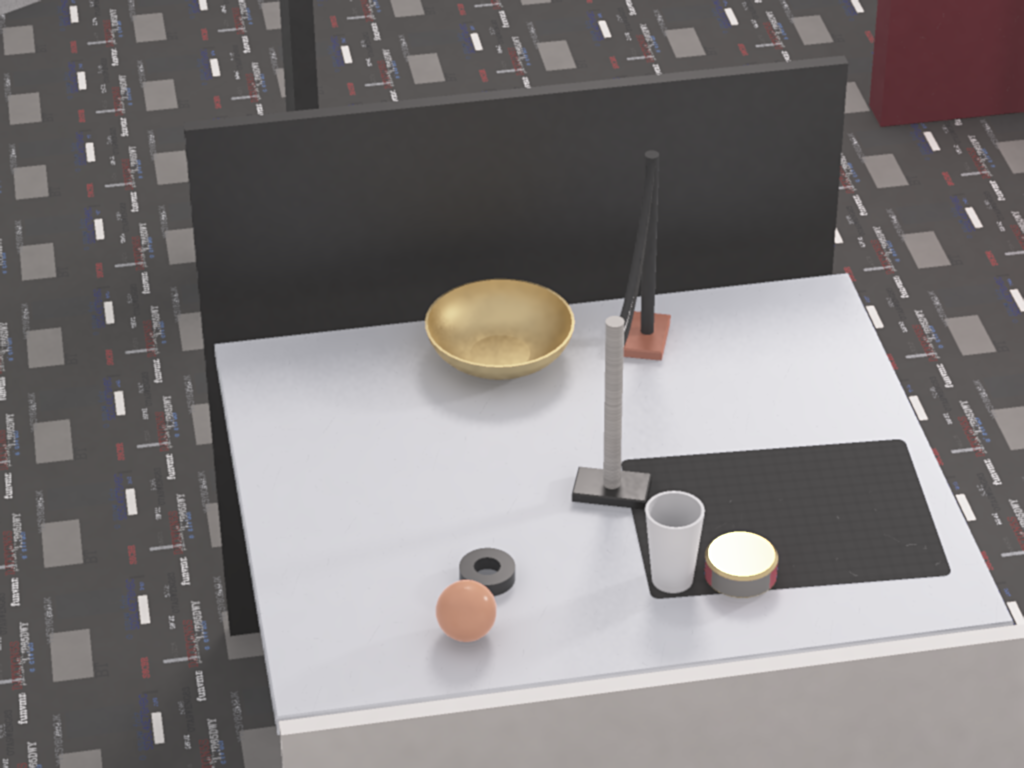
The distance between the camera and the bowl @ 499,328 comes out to 375 cm.
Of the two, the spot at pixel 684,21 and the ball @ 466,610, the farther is the spot at pixel 684,21.
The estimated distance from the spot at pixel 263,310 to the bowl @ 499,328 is 33 cm.
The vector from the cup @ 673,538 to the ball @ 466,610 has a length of 25 cm.
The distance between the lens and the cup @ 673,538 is 328 cm.
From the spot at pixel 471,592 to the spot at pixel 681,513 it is 27 cm.
